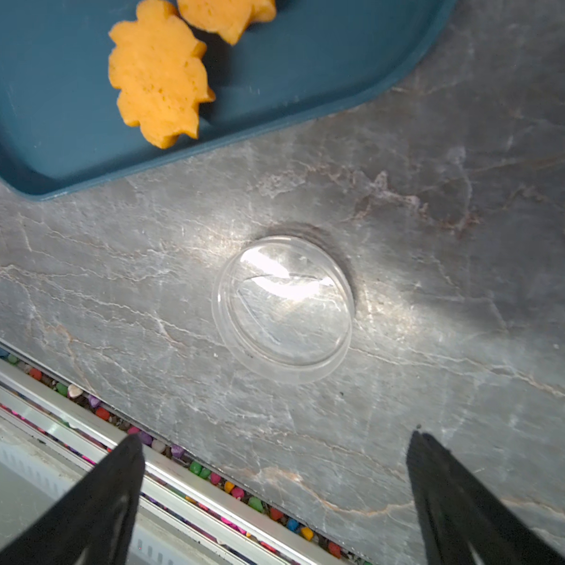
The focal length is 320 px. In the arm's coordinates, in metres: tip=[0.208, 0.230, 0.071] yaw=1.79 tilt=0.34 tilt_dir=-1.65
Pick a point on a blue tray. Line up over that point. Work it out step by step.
Blue tray: at (23, 55)
Spot straight below the gripper: (319, 341)
Error right in the picture: about -0.145 m
Error up in the picture: about 0.117 m
Picture right, in the arm's axes = (cos(yaw), sin(yaw)) = (cos(1.79), sin(1.79)) = (-0.217, 0.976)
Picture up, in the arm's axes = (-sin(yaw), cos(yaw)) = (-0.976, -0.217)
Move = error right * picture right + error up * picture up = -0.145 * (-0.217, 0.976) + 0.117 * (-0.976, -0.217) = (-0.083, -0.167) m
Target = tip + move = (0.208, 0.230) + (-0.083, -0.167) = (0.125, 0.063) m
Distance to move = sqrt((-0.083)^2 + (-0.167)^2) = 0.186 m
Already lined up (within 0.02 m)? 0.186 >= 0.02, so no
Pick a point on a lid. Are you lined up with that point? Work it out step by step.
Lid: at (284, 302)
Spot straight below the gripper: (319, 341)
Error right in the picture: about -0.018 m
Error up in the picture: about 0.016 m
Picture right, in the arm's axes = (cos(yaw), sin(yaw)) = (cos(1.79), sin(1.79)) = (-0.217, 0.976)
Picture up, in the arm's axes = (-sin(yaw), cos(yaw)) = (-0.976, -0.217)
Move = error right * picture right + error up * picture up = -0.018 * (-0.217, 0.976) + 0.016 * (-0.976, -0.217) = (-0.012, -0.021) m
Target = tip + move = (0.208, 0.230) + (-0.012, -0.021) = (0.196, 0.209) m
Distance to move = sqrt((-0.012)^2 + (-0.021)^2) = 0.024 m
Lined up (within 0.02 m)? 0.024 >= 0.02, so no
